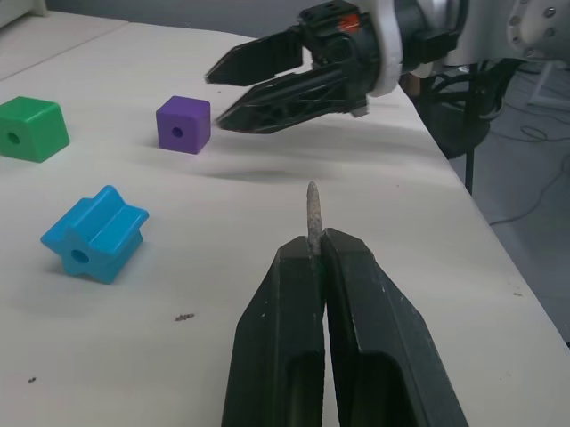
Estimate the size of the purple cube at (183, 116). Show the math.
Real span: about 3.6 cm
Endpoints: (183, 97), (183, 151)
Apparent span = 151 - 97 = 54 px
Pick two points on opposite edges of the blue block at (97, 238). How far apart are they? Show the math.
Real span: about 3.6 cm
Endpoints: (65, 270), (130, 206)
Apparent span = sqrt((130 - 65)^2 + (270 - 206)^2) = 91 px
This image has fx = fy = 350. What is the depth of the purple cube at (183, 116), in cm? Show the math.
Depth = focal length * real span / apparent span = 350 * 3.6 / 54 = 23.3 cm
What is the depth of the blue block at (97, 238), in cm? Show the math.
Depth = focal length * real span / apparent span = 350 * 3.6 / 91 = 13.8 cm
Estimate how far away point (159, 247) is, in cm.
16.4
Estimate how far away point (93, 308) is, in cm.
13.4
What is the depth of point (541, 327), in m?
0.153
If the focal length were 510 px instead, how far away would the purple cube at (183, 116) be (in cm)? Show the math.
Depth = focal length * real span / apparent span = 510 * 3.6 / 54 = 34.0 cm
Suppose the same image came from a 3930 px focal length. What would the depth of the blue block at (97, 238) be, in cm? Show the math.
Depth = focal length * real span / apparent span = 3930 * 3.6 / 91 = 155.5 cm
